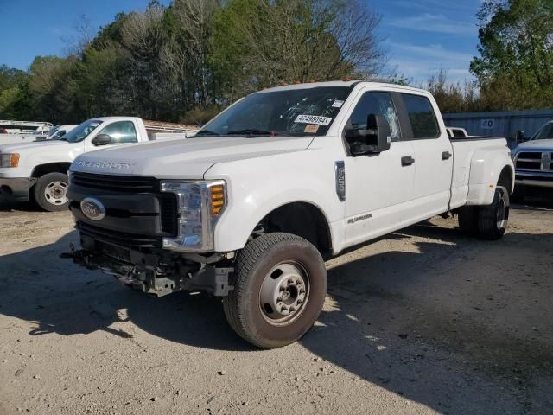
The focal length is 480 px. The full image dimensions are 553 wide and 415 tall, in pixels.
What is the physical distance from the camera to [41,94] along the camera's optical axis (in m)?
68.3

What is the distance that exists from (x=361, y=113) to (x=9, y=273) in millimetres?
4230

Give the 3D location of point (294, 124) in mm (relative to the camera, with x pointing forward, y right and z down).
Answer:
(4270, 158, -737)

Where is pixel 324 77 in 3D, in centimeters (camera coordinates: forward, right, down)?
(2577, 259, -701)

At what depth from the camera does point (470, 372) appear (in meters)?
3.18

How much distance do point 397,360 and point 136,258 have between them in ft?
6.46

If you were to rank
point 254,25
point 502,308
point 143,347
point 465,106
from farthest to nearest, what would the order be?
1. point 254,25
2. point 465,106
3. point 502,308
4. point 143,347

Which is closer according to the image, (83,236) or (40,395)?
(40,395)

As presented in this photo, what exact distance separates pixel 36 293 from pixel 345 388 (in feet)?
10.9

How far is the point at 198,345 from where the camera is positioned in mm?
3631

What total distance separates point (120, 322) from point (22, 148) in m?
6.44

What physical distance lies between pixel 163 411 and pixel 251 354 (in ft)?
2.72

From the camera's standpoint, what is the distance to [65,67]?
6475cm

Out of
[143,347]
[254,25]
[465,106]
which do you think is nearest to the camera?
[143,347]

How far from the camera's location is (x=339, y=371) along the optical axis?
3219 mm

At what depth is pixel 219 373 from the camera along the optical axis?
3215 mm

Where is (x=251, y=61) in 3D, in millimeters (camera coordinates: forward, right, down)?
(27625, -1424, -8417)

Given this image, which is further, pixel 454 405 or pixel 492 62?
pixel 492 62

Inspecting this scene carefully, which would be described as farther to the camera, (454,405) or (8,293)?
(8,293)

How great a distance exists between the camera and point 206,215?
3.03 m

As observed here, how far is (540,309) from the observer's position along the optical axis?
14.0 ft

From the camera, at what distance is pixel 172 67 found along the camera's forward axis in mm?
47188

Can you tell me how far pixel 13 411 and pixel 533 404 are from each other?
306 cm
